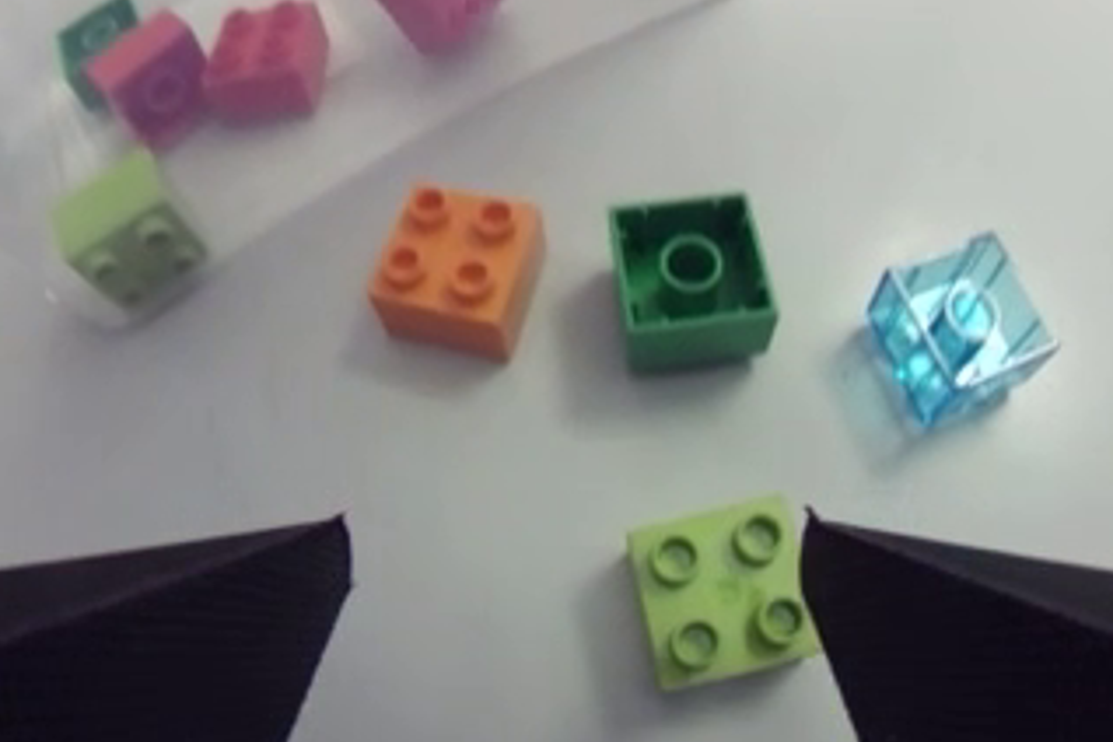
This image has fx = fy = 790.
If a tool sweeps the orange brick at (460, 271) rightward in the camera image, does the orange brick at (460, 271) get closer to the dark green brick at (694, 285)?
yes
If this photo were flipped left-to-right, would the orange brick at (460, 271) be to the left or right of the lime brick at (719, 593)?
right
